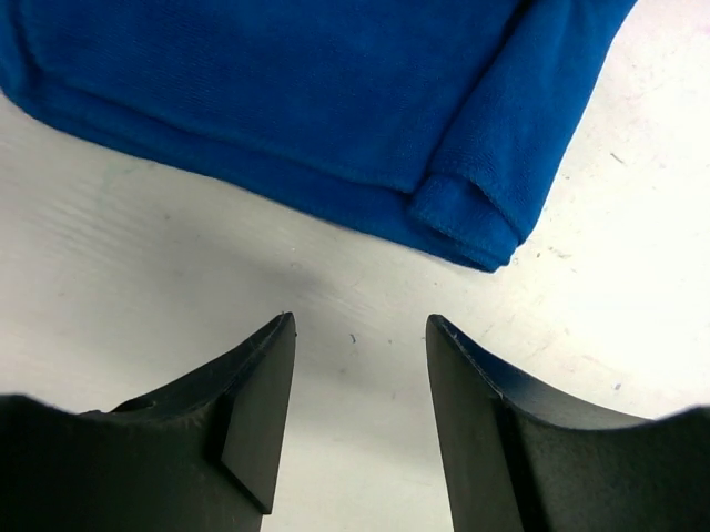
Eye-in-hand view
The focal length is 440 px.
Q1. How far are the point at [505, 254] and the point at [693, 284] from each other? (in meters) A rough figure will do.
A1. 0.17 meters

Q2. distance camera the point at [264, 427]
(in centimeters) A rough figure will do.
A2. 10 centimeters

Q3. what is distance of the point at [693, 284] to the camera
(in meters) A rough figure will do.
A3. 0.27 meters

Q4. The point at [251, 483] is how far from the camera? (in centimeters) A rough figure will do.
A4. 9 centimeters

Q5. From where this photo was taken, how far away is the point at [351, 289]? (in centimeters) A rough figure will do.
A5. 21 centimeters

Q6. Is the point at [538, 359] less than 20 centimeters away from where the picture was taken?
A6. no

